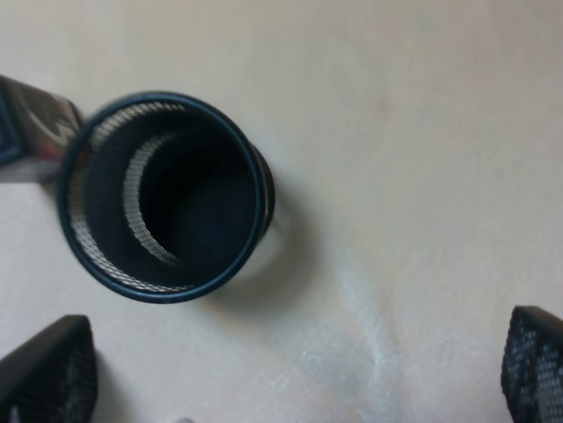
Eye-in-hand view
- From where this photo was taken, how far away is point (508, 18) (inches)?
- 11.8 in
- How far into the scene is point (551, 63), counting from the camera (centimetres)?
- 30.0 cm
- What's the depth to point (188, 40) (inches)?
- 12.1 in
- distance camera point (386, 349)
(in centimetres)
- 31.4 cm
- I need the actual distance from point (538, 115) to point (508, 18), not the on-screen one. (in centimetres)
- 5.6 cm
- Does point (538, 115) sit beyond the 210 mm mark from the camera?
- yes
